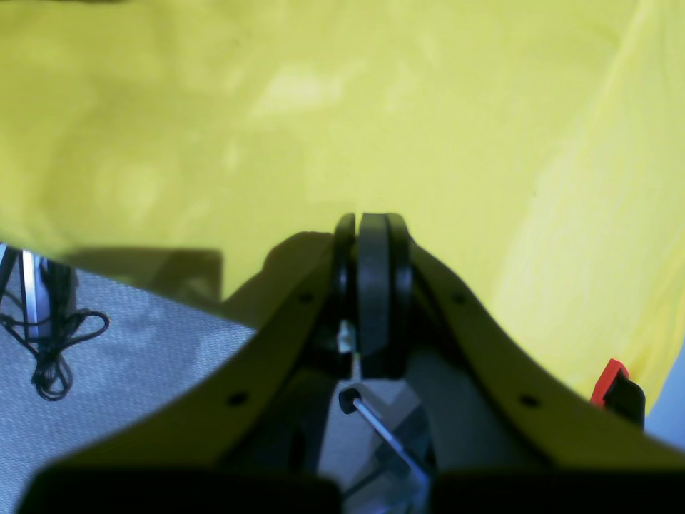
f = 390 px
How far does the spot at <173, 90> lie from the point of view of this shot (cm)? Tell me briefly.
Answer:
The distance between the lens and the spot at <173, 90> is 12 cm.
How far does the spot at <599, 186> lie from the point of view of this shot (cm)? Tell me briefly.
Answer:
The distance between the lens and the spot at <599, 186> is 24 cm.
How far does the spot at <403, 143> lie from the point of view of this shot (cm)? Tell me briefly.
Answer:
The distance between the lens and the spot at <403, 143> is 16 cm.
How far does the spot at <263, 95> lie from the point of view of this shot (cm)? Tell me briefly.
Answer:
The distance between the lens and the spot at <263, 95> is 14 cm.
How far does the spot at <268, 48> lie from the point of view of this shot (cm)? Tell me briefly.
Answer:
The distance between the lens and the spot at <268, 48> is 13 cm.
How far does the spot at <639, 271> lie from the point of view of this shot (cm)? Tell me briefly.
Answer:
The distance between the lens and the spot at <639, 271> is 29 cm.
